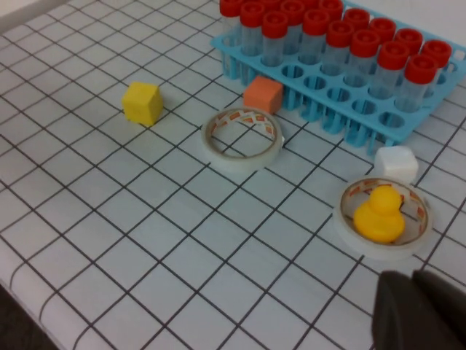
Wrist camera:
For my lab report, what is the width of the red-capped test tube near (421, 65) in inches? 0.9
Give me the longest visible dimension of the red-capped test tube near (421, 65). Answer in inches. 2.4
